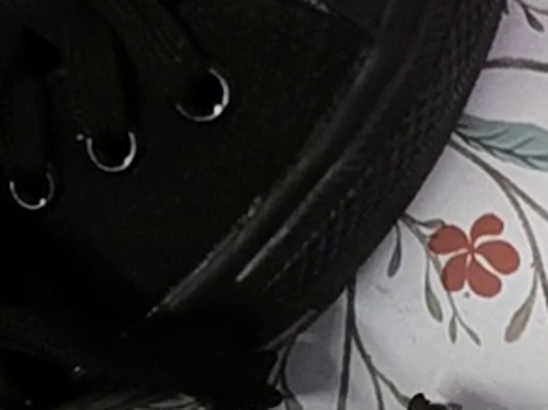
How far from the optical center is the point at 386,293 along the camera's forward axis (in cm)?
11.3

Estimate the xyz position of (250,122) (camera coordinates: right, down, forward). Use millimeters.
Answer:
(-3, -12, 88)

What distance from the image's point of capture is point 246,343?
0.333ft

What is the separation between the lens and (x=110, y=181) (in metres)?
0.095

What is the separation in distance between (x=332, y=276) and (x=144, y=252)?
0.030 m

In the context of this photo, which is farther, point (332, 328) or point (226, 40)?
point (332, 328)

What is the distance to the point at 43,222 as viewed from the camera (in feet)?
0.321

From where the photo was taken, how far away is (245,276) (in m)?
0.092

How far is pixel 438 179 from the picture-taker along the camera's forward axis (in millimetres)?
114

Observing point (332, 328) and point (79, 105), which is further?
point (332, 328)

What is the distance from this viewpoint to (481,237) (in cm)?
10.9

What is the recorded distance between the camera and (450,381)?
0.106 metres

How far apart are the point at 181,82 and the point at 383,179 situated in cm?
3.2

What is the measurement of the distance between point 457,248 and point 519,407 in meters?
0.030

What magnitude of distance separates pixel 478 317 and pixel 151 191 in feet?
0.195

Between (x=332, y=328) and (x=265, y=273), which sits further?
(x=332, y=328)

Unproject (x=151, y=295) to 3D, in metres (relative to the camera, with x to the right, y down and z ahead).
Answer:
(-0.018, 0.014, 0.094)

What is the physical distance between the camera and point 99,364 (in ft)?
0.284

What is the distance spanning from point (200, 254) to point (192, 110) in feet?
0.068

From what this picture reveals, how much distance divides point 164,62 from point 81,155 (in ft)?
0.069

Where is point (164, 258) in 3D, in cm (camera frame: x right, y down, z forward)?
(-1.6, 0.8, 9.3)
